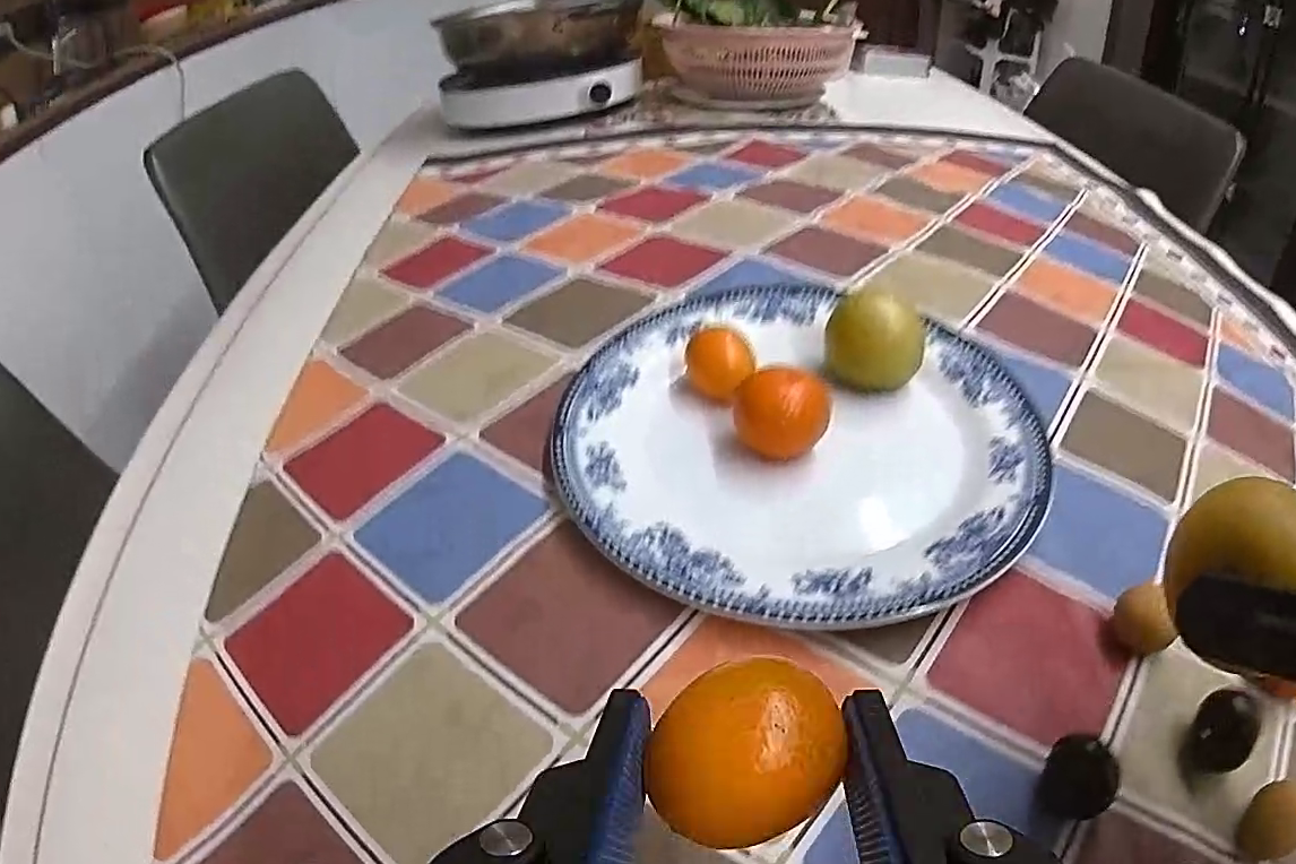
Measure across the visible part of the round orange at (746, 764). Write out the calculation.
Actual span ≈ 3.0 cm
Edges: (723, 663), (765, 843)
Apparent span = sqrt((765 - 723)^2 + (843 - 663)^2) = 185 px
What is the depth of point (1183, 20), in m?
1.181
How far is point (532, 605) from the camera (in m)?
0.247
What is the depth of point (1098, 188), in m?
0.595
